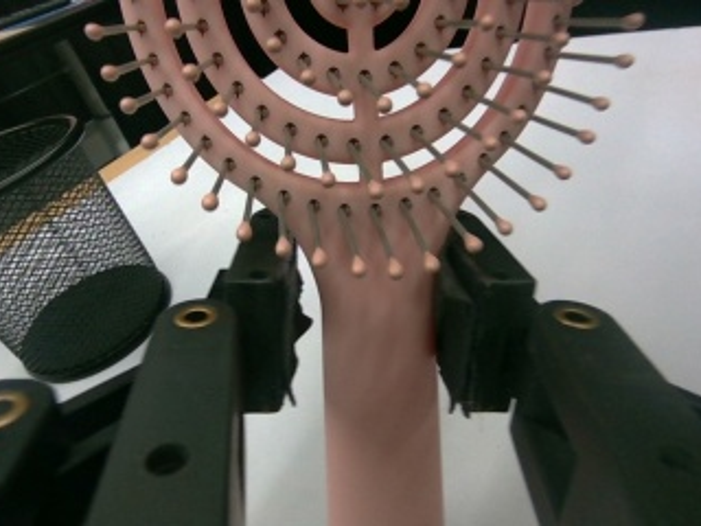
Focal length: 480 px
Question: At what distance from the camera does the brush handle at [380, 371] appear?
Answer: 9.3 cm

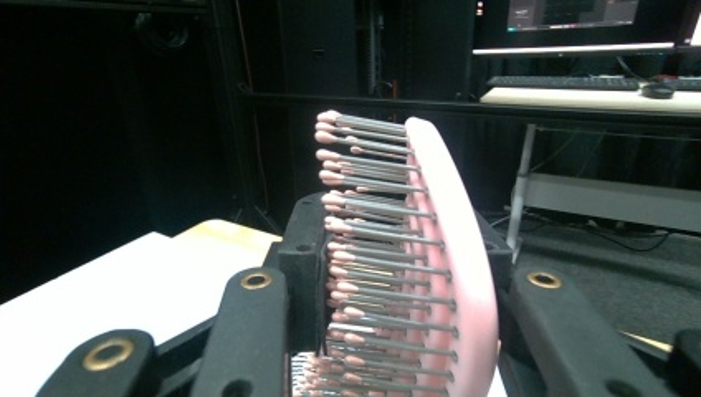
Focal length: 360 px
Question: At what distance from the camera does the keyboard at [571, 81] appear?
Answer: 116.8 cm

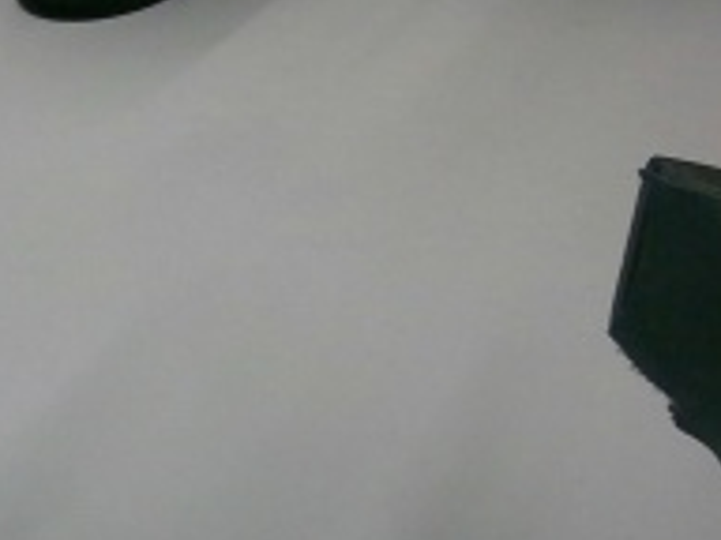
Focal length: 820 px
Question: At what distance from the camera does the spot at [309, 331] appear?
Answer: 19.7 cm

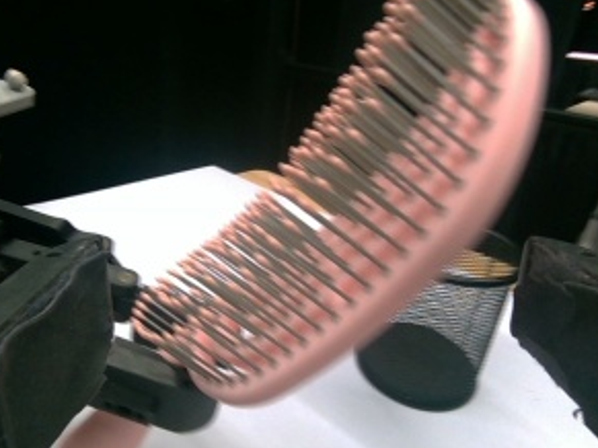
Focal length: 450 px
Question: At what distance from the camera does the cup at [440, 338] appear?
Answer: 26.6 cm

